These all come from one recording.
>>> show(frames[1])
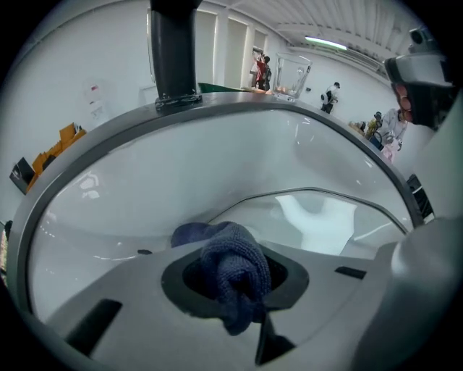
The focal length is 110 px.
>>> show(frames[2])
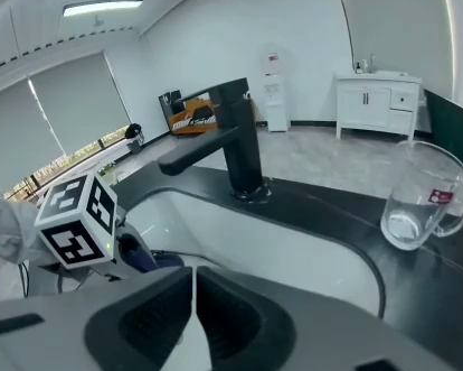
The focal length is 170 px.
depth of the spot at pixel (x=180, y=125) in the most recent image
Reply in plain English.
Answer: Around 316 cm.
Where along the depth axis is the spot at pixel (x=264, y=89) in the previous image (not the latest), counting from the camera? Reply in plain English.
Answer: 264 cm, roughly.
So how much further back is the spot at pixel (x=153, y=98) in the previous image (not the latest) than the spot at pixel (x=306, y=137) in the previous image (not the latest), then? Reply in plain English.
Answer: 112 cm farther.
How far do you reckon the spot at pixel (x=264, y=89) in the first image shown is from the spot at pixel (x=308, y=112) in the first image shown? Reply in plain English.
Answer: Somewhere around 388 cm.
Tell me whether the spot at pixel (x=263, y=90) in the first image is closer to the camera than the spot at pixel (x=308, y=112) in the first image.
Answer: no
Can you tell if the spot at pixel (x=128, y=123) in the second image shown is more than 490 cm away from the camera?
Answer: no
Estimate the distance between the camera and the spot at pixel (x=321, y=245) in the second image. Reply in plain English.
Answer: Around 21 cm.
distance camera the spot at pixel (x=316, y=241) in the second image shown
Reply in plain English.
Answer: Somewhere near 22 cm.
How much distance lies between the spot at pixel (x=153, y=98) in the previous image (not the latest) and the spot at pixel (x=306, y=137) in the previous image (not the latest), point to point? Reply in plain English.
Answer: 230 cm or so.
